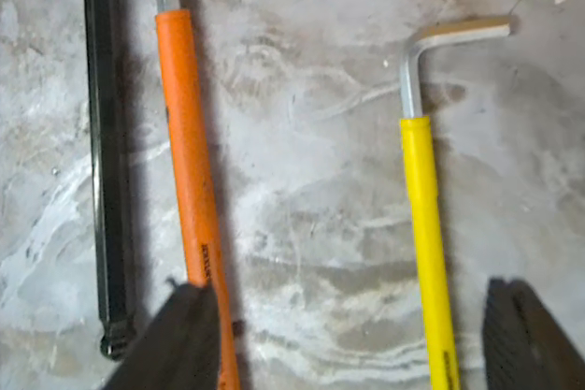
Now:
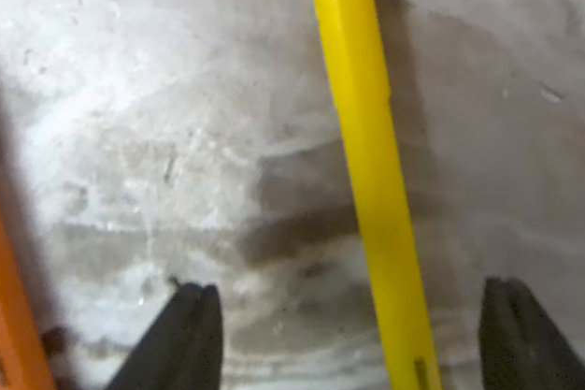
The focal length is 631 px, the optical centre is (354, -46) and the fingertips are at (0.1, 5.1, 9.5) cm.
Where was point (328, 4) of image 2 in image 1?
[409, 142]
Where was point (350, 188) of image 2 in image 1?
[413, 249]
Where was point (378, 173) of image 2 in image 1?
[429, 240]
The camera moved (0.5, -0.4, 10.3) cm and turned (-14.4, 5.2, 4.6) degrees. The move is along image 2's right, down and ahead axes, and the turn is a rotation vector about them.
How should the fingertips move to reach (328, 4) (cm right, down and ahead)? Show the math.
Same point in image 1: (409, 142)
Lens distortion: small
With the camera's turn undone = (409, 142) rotated by (14.4, -5.2, -4.6) degrees = (358, -25)
Parallax in x = 358 − 328 = 30 px
Pixels from centre = 358 − 354 = 4 px
Depth = (focal length × move right − pixels from centre × move ahead) ÷ parallax = (631 × 0.5 − 4 × 10.3) ÷ 30 = (315.5 − 41.2) ÷ 30 = 274.3 ÷ 30 = 9.1 cm
Right of the camera = (x − centre x) × depth ÷ focal length = (328 − 354) × 9.1 ÷ 631 = -0.4 cm
Down from the camera = (y − centre y) × depth ÷ focal length = (4 − (-46)) × 9.1 ÷ 631 = 0.7 cm
Offset = (right, down, depth) − fingertips = (-0.4, 0.7, 9.1) − (0.1, 5.1, 9.5) = (-0.5, -4.4, -0.4) cm
If I closed now, would that point be between the fingertips? no
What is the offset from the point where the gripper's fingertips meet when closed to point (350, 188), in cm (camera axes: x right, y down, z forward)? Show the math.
Same point in image 1: (413, 249)
Lens distortion: small, but non-square pixels can throw off triangulation
Depth by eye ≈ 10.8 cm
Right of the camera ≈ -0.1 cm
Down from the camera ≈ 3.7 cm
Offset = (right, down, depth) − fingertips = (-0.1, 3.7, 10.8) − (0.1, 5.1, 9.5) = (-0.2, -1.4, 1.3) cm
If I closed now, would that point be between the fingertips? no
